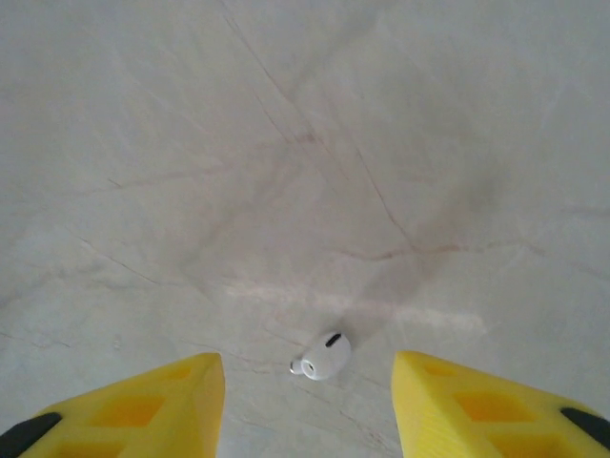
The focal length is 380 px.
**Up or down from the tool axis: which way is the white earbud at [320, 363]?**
down

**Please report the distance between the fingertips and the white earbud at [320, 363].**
0.066 meters

